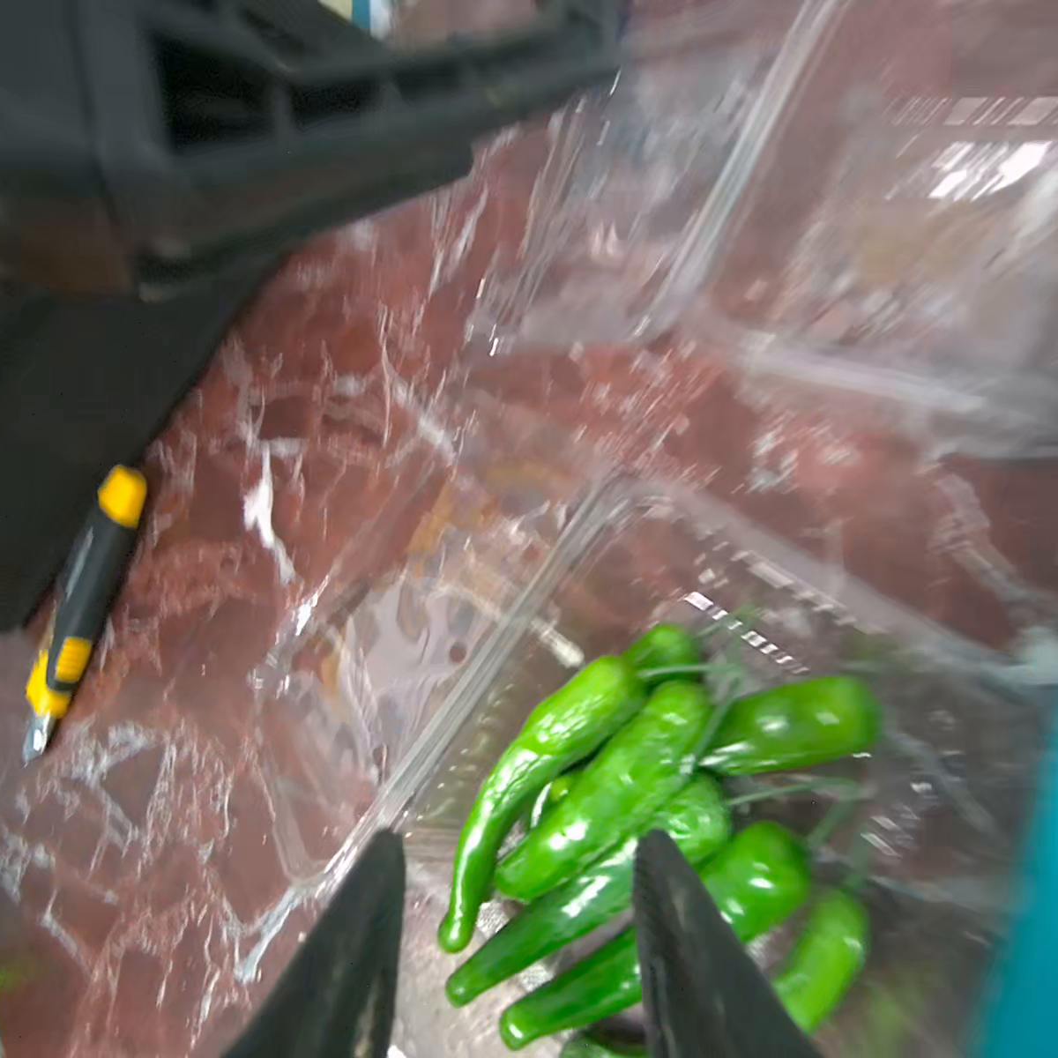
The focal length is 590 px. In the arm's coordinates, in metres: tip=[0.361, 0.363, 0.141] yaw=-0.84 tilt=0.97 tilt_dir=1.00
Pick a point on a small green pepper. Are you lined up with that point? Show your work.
Small green pepper: pixel (644, 765)
Going straight down, the gripper lands at: (650, 846)
Offset right in the picture: about 0.006 m
Offset up in the picture: about 0.022 m
Picture right, in the arm's axes = (cos(yaw), sin(yaw)) = (cos(-0.84), sin(-0.84)) = (0.667, -0.745)
Picture up, in the arm's axes = (-sin(yaw), cos(yaw)) = (0.745, 0.667)
Move = offset right * picture right + offset up * picture up = 0.006 * (0.667, -0.745) + 0.022 * (0.745, 0.667) = (0.020, 0.010) m
Target = tip + move = (0.361, 0.363) + (0.020, 0.010) = (0.381, 0.373) m
Distance to move = sqrt(0.020^2 + 0.010^2) = 0.022 m
Lined up (within 0.02 m)? 0.022 >= 0.02, so no
